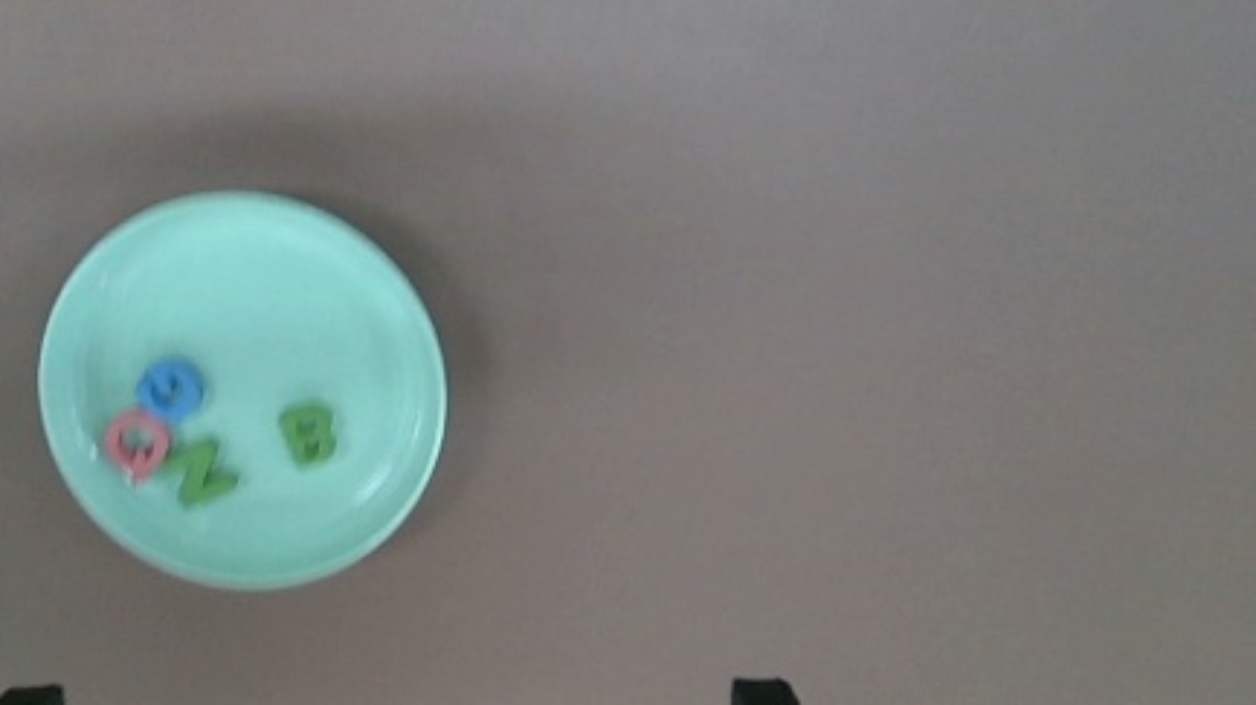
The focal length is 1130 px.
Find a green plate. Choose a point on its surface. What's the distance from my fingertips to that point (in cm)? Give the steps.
Where the fingertips would meet: pixel (399, 700), depth ~ 16.4 cm
Green plate: pixel (308, 332), depth ~ 55.9 cm
Forward = object depth - fingertip depth = 55.9 - 16.4 = 39.5 cm
Right of the fingertips ~ -7.1 cm
Down from the fingertips ~ -4.0 cm
Total distance = sqrt(forward**2 + right**2 + down**2) = sqrt(39.5**2 + (-7.1)**2 + (-4.0)**2) = 40.3 cm
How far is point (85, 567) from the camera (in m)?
0.597
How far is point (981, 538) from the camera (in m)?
0.576
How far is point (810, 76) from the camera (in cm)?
52.7
